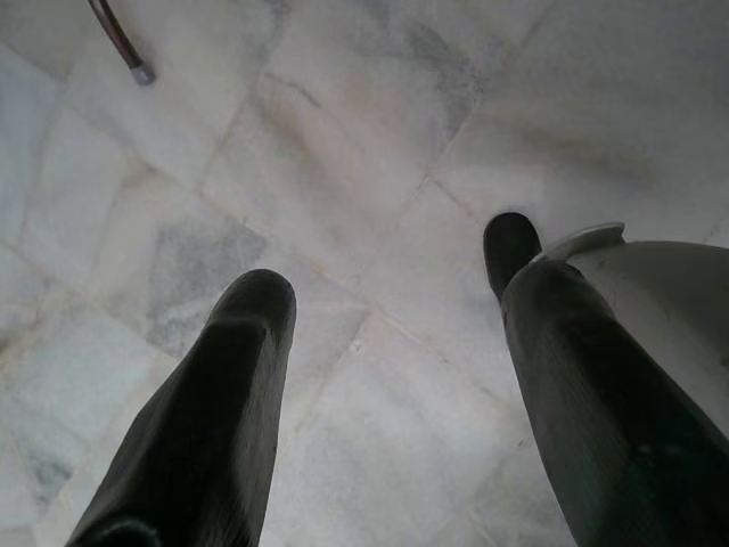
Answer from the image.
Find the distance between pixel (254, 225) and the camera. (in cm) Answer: Close to 64.1 centimeters.
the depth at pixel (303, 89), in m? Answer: Its depth is about 0.610 meters.
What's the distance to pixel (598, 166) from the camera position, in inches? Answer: About 21.9 inches from the camera.
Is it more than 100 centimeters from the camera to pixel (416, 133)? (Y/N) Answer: N
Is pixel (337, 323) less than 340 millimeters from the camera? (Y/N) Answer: N
